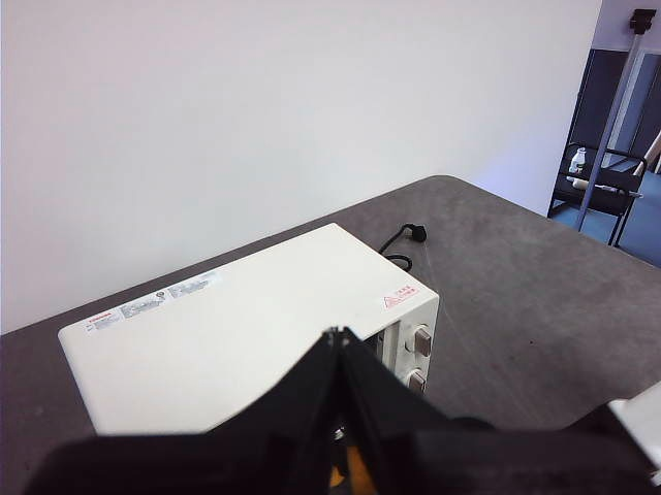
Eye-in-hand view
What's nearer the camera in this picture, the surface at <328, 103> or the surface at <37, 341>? surface at <37, 341>
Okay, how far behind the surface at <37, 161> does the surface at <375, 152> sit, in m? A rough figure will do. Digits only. 0.42
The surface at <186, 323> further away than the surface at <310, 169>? no
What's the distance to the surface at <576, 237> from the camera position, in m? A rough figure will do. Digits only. 1.00
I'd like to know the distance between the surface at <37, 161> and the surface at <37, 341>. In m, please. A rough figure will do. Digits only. 0.29
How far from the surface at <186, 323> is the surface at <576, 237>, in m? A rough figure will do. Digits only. 0.84
